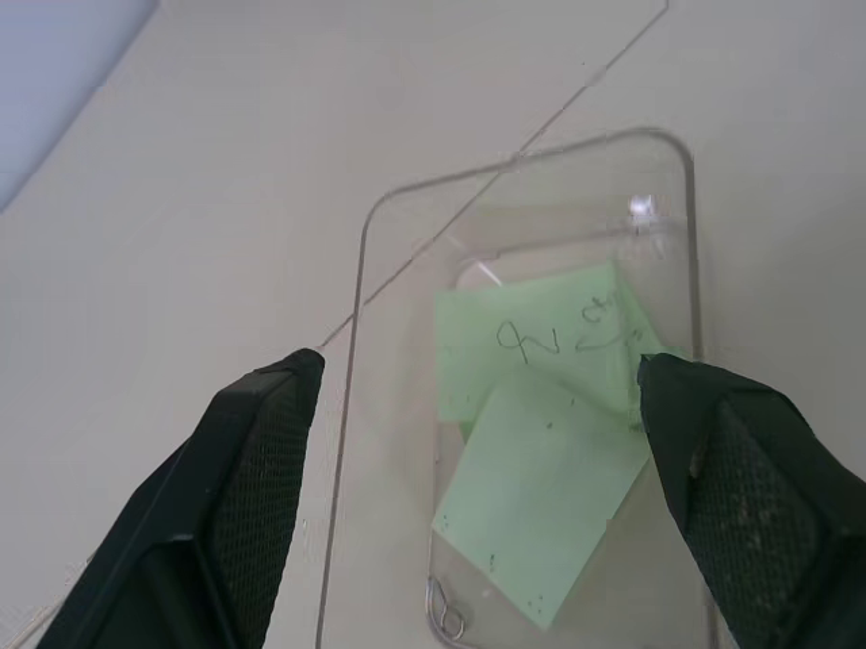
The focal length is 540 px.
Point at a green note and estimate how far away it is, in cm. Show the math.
Location: (548, 467)
Endpoints: (485, 572), (583, 399)
Size in pixels = sqrt((583 - 485)^2 + (572 - 399)^2) = 199 px
Actual size: about 6.2 cm
Depth = focal length * actual size / size in pixels = 540 * 6.2 / 199 = 16.8 cm
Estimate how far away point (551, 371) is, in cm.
16.9
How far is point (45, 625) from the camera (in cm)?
29.3
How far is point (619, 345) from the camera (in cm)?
16.1
